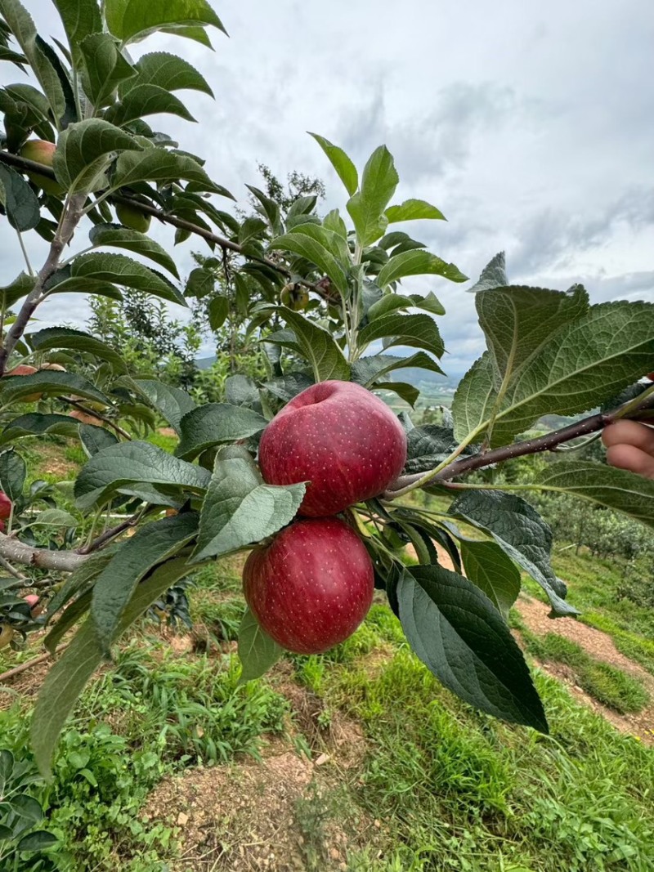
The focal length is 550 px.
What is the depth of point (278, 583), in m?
0.302
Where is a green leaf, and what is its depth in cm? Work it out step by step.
Location: (87, 663)
Edge pixels: (31, 741), (176, 558)
Span in the image = sqrt((176 - 31)**2 + (741 - 558)**2) = 233 px
Physical span ~ 10.7 cm
Depth = focal length * physical span / span in the image = 550 * 10.7 / 233 = 25.3 cm
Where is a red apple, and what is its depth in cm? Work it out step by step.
Location: (334, 445)
Edge pixels: (259, 456), (405, 437)
Span in the image = sqrt((405 - 259)**2 + (456 - 437)**2) = 147 px
Physical span ~ 7.9 cm
Depth = focal length * physical span / span in the image = 550 * 7.9 / 147 = 29.6 cm
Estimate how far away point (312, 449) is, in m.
0.286
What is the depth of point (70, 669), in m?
0.251
